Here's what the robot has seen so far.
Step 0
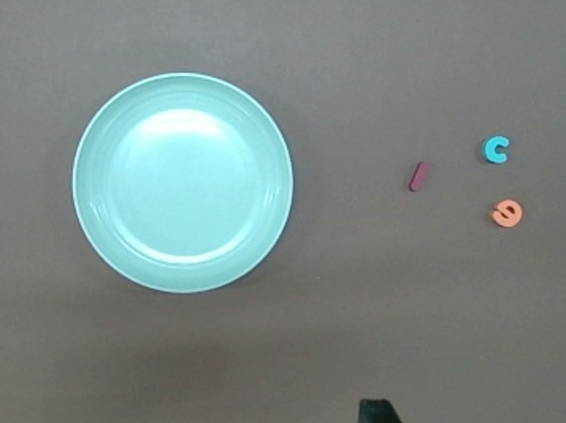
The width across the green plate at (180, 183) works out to 19.7 centimeters.
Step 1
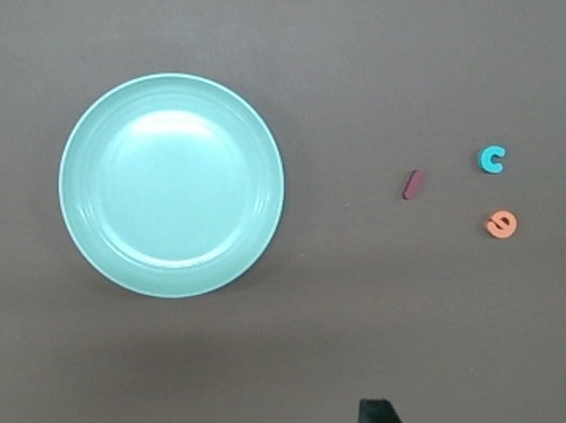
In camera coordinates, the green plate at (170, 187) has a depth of 55.7 centimeters.
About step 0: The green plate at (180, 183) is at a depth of 56.9 centimeters.
